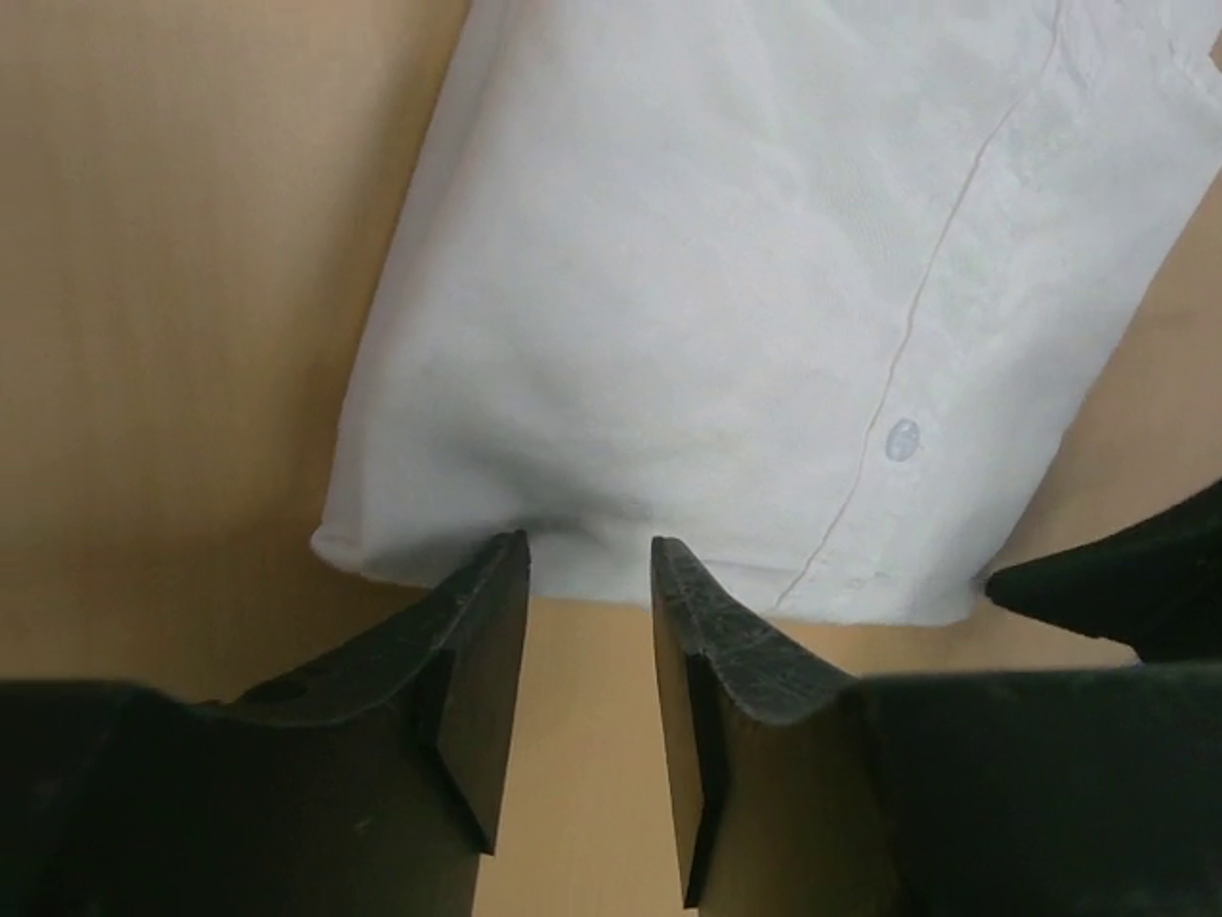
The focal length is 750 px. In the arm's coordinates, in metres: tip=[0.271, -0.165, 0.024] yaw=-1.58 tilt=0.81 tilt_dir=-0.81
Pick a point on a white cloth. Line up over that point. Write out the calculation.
White cloth: pixel (766, 281)
Going straight down, the gripper lands at: (563, 535)
Offset right in the picture ≈ 0.050 m
Offset up in the picture ≈ 0.048 m
Picture right, in the arm's axes = (cos(yaw), sin(yaw)) = (cos(-1.58), sin(-1.58)) = (-0.009, -1.000)
Picture up, in the arm's axes = (-sin(yaw), cos(yaw)) = (1.000, -0.009)
Move = offset right × picture right + offset up × picture up = 0.050 × (-0.009, -1.000) + 0.048 × (1.000, -0.009) = (0.048, -0.050) m
New position = tip + move = (0.271, -0.165) + (0.048, -0.050) = (0.319, -0.215) m
Distance to move = √(0.048² + (-0.050)²) = 0.069 m
Lined up before moving (within 0.02 m)? 0.069 ≥ 0.02, so no
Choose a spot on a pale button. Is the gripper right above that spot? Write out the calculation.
Pale button: pixel (905, 434)
Going straight down, the gripper lands at: (563, 535)
Offset right in the picture ≈ 0.116 m
Offset up in the picture ≈ 0.000 m
Picture right, in the arm's axes = (cos(yaw), sin(yaw)) = (cos(-1.58), sin(-1.58)) = (-0.009, -1.000)
Picture up, in the arm's axes = (-sin(yaw), cos(yaw)) = (1.000, -0.009)
Move = offset right × picture right + offset up × picture up = 0.116 × (-0.009, -1.000) + 0.000 × (1.000, -0.009) = (-0.001, -0.116) m
New position = tip + move = (0.271, -0.165) + (-0.001, -0.116) = (0.270, -0.281) m
Distance to move = √((-0.001)² + (-0.116)²) = 0.116 m
Lined up (within 0.02 m)? 0.116 ≥ 0.02, so no
